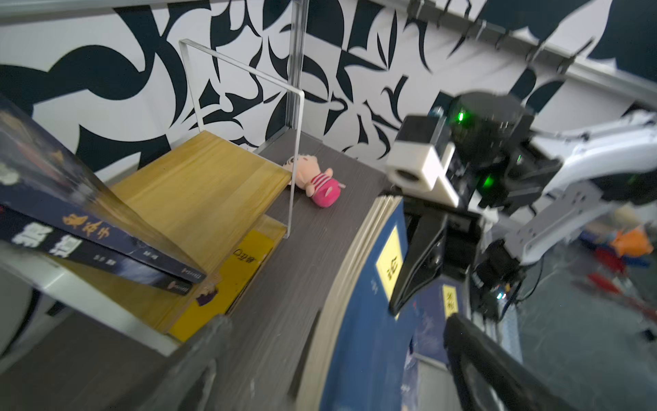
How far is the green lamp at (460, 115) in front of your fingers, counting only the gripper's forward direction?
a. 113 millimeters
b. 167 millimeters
b
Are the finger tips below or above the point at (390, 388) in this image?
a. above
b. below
a
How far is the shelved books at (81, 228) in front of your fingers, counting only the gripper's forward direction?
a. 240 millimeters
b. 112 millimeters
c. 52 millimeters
c
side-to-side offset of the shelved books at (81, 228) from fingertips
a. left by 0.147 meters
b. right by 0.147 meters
a
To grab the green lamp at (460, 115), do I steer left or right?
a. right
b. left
a
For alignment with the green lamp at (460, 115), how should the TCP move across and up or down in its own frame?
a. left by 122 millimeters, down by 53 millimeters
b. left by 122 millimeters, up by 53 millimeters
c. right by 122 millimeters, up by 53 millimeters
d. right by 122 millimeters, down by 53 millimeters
c
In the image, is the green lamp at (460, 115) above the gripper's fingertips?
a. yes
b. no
a
